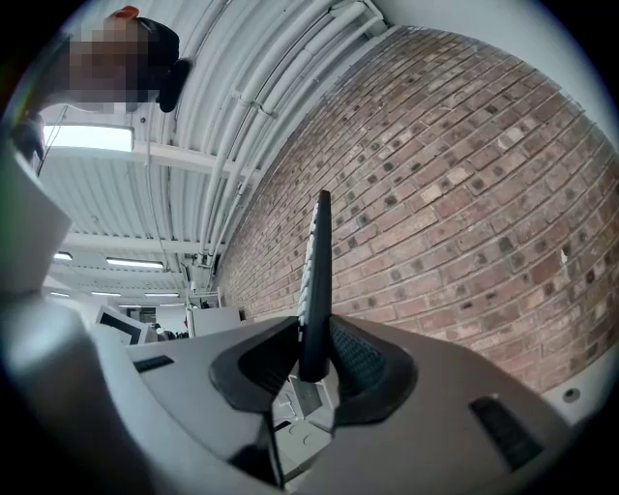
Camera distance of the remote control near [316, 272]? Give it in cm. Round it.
12 cm, roughly.
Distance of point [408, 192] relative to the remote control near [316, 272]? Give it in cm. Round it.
I'd say 46 cm.
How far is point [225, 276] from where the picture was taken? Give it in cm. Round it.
It's about 221 cm away.
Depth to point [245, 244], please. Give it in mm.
Estimated at 1481 mm.
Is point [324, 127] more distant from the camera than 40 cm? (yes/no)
yes
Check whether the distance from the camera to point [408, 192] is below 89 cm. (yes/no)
yes
